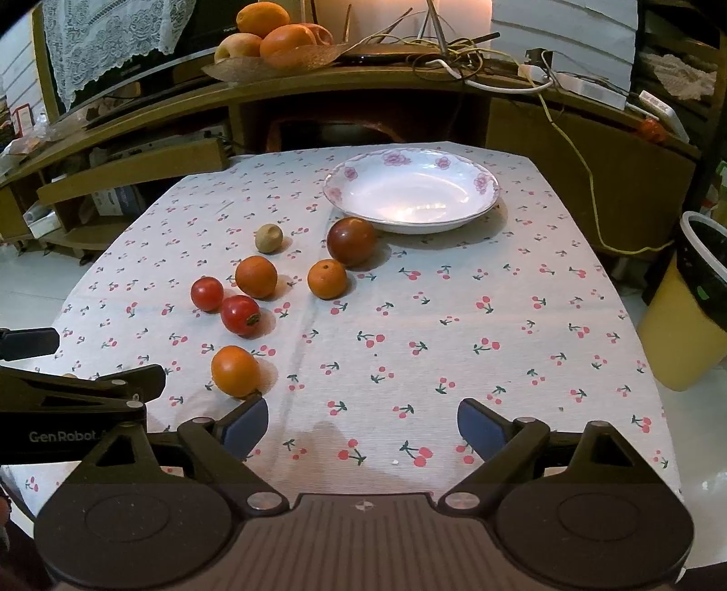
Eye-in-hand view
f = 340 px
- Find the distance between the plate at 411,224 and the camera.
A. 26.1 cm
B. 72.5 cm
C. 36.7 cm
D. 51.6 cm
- A
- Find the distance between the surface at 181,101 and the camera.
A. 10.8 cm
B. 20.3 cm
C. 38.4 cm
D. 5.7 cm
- C
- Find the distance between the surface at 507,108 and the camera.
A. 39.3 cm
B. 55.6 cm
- A
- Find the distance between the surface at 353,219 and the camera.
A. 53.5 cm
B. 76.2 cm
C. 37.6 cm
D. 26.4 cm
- D
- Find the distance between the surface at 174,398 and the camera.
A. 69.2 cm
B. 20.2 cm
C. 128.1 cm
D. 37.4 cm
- B
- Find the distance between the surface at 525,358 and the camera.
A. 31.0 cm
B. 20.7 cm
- B
